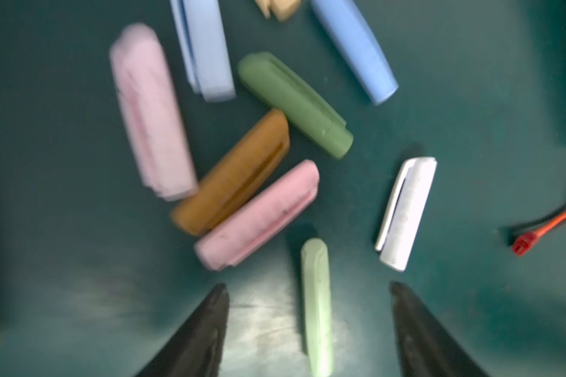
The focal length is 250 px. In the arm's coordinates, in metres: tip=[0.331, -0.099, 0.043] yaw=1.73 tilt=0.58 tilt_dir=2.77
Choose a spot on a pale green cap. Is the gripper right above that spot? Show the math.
Pale green cap: at (317, 310)
Going straight down, the gripper lands at: (286, 270)
Error right in the image ~ 0.012 m
Error up in the image ~ -0.014 m
Image right, in the arm's axes = (cos(yaw), sin(yaw)) = (cos(1.73), sin(1.73)) = (-0.159, 0.987)
Image up, in the arm's axes = (-sin(yaw), cos(yaw)) = (-0.987, -0.159)
Move = error right * image right + error up * image up = 0.012 * (-0.159, 0.987) + (-0.014) * (-0.987, -0.159) = (0.012, 0.014) m
Goal = tip + move = (0.331, -0.099) + (0.012, 0.014) = (0.343, -0.085) m
Length of the move = sqrt(0.012**2 + 0.014**2) = 0.018 m
Lined up (within 0.02 m)? 0.018 < 0.02, so yes
